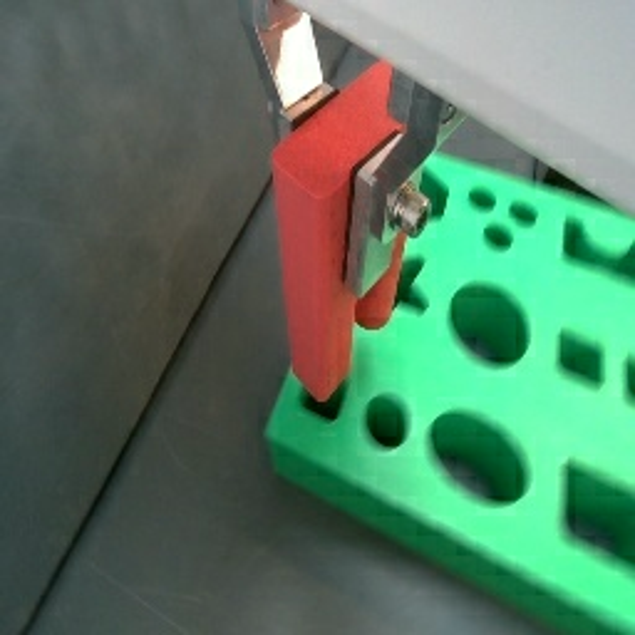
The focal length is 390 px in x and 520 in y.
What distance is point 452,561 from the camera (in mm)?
226

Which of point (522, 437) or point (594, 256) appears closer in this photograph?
point (522, 437)

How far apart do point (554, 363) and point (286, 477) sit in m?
0.182

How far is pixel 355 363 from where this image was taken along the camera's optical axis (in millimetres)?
249

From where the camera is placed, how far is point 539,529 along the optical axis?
0.662 feet

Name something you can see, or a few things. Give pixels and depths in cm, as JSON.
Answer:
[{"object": "peg", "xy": [318, 261], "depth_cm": 12.9}]

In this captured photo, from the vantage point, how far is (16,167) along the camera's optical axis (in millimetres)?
242

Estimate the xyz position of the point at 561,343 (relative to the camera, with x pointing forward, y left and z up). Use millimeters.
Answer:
(262, -171, -12)

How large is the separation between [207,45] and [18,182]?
7.46 inches

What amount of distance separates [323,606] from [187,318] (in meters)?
0.187

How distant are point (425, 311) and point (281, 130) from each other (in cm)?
16.8

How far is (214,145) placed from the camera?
350mm

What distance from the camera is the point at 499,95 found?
0.066m

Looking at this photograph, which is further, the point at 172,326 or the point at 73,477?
the point at 172,326

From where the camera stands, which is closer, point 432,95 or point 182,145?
point 432,95

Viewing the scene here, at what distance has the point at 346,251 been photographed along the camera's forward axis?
136mm

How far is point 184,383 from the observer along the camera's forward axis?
0.988 feet

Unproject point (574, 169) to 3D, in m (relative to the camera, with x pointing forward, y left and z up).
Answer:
(0.064, -0.044, 0.019)
